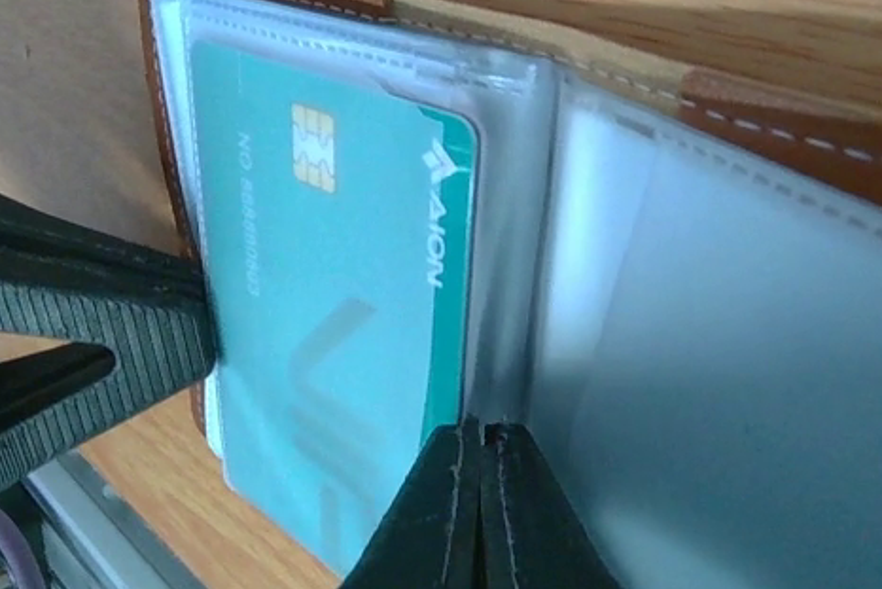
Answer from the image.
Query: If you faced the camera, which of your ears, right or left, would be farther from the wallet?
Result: right
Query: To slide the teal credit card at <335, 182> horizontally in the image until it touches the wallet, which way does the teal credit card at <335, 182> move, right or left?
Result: right
